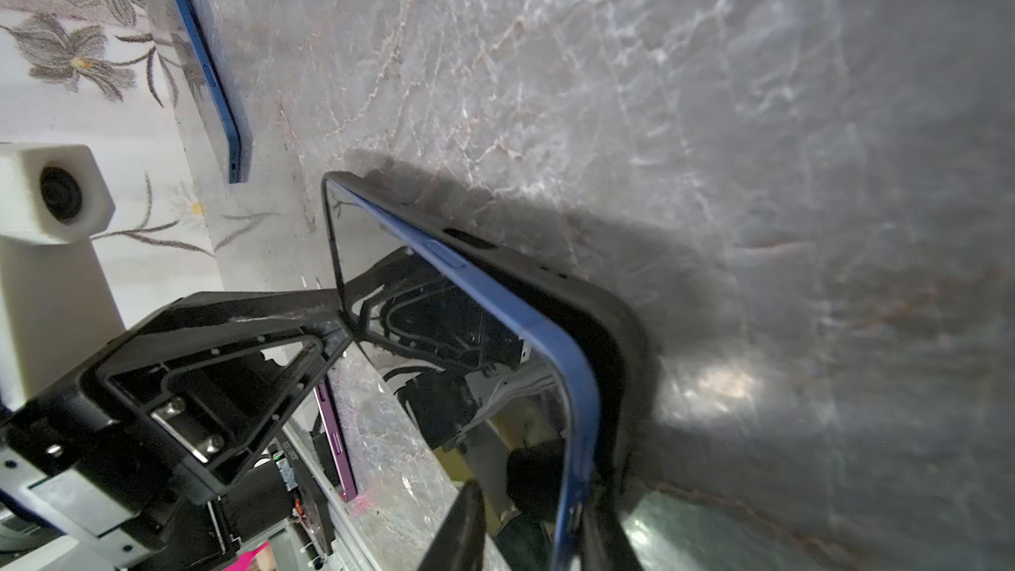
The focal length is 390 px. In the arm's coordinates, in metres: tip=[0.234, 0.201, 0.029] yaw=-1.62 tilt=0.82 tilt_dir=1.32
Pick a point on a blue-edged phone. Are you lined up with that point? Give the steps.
Blue-edged phone: at (486, 372)
Where the gripper would land if lowered vertically: (527, 500)
Gap right in the image ≈ -0.017 m
Gap up in the image ≈ 0.025 m
Image right, in the arm's axes = (cos(yaw), sin(yaw)) = (cos(-1.62), sin(-1.62)) = (-0.049, -0.999)
Image up, in the arm's axes = (-sin(yaw), cos(yaw)) = (0.999, -0.049)
Move = gap right · image right + gap up · image up = -0.017 · (-0.049, -0.999) + 0.025 · (0.999, -0.049) = (0.026, 0.016) m
New position = tip + move = (0.234, 0.201) + (0.026, 0.016) = (0.260, 0.217) m
Length of the move = √(0.026² + 0.016²) = 0.031 m
Lined up (within 0.02 m)? 0.031 ≥ 0.02, so no
